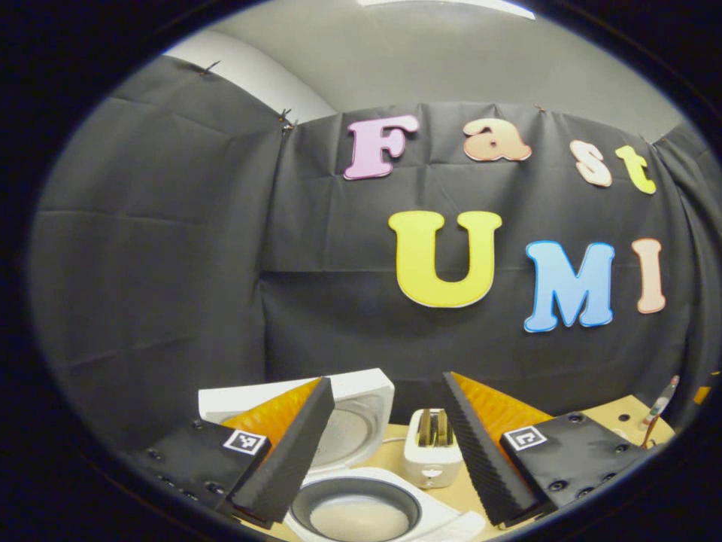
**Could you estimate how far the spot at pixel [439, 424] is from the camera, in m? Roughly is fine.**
0.41

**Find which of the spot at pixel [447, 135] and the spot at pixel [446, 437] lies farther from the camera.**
spot at pixel [447, 135]

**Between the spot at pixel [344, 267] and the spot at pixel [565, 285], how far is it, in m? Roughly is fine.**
0.73

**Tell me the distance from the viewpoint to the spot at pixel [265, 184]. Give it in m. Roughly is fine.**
0.90

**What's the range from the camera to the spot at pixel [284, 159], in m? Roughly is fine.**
0.95

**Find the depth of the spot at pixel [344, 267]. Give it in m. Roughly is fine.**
0.79

